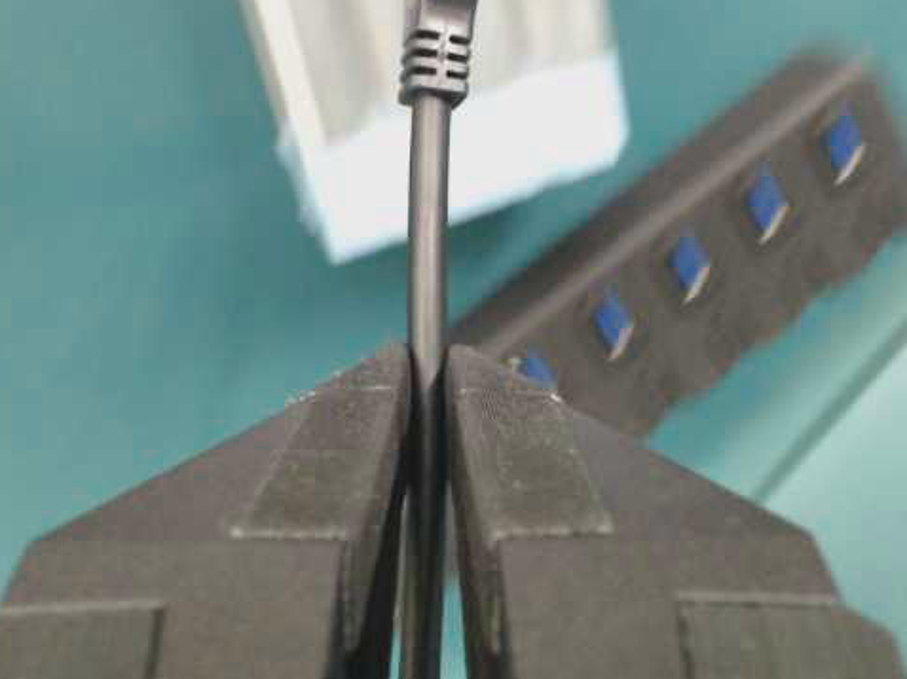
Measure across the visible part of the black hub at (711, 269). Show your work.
True size ≈ 4.7 cm
Edge pixels: (639, 177), (767, 342)
Size in the image = √((767 − 639)² + (342 − 177)²) = 209 px
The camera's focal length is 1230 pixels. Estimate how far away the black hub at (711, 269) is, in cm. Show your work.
Distance from the camera = focal length × true size ÷ size in the image = 1230 × 4.7 ÷ 209 = 27.7 cm
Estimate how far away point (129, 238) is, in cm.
24.7
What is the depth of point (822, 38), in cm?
27.6
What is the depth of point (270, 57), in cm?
22.2
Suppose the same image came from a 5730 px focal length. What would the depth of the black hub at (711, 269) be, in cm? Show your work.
Distance from the camera = focal length × true size ÷ size in the image = 5730 × 4.7 ÷ 209 = 128.9 cm
